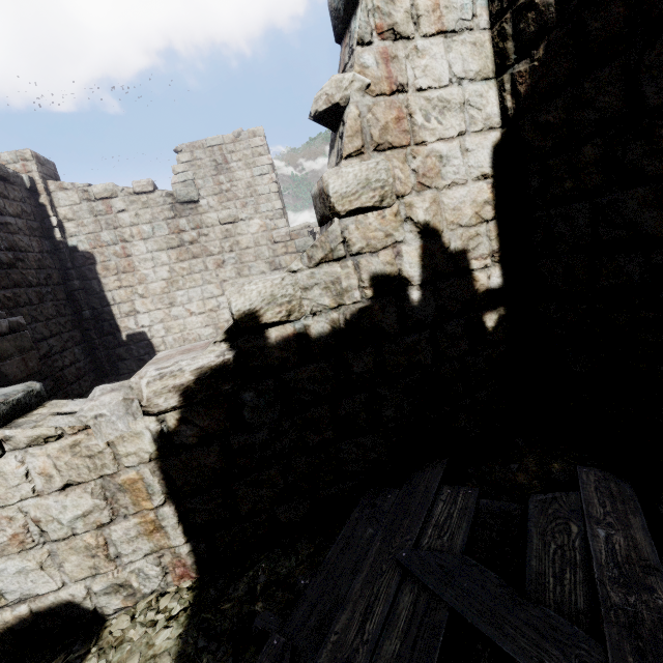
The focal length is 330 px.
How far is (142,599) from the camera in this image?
11.1 ft

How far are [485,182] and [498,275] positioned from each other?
1.03 meters

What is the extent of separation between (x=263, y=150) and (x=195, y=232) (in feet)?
22.5

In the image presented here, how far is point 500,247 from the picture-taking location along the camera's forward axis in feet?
12.5

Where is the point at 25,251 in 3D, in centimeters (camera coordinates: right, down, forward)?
(-837, -219, 906)

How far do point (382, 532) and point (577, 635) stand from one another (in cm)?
151

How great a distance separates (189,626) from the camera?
2.98 meters

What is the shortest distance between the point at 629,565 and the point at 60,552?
4.63m

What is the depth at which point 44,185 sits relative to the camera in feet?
33.5

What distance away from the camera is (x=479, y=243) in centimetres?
373

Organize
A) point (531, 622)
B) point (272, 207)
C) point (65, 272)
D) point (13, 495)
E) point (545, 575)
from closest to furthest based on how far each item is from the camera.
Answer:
1. point (531, 622)
2. point (545, 575)
3. point (13, 495)
4. point (65, 272)
5. point (272, 207)

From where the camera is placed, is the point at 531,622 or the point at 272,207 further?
the point at 272,207

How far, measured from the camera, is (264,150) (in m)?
15.7

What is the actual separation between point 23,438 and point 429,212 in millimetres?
4399

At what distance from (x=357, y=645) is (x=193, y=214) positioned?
12044mm

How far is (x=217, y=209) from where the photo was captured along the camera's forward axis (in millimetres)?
11508

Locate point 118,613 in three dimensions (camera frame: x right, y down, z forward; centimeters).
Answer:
(-213, 283, 332)

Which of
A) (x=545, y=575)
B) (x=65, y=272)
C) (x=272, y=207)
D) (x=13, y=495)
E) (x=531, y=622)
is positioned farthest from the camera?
(x=272, y=207)

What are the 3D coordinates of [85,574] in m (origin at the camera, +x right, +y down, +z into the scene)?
(-2.37, 2.34, 3.19)

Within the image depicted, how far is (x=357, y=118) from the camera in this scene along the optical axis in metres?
3.22

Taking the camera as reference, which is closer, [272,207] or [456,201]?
[456,201]

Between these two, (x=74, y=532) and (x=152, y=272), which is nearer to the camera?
(x=74, y=532)

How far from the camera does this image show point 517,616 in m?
2.05
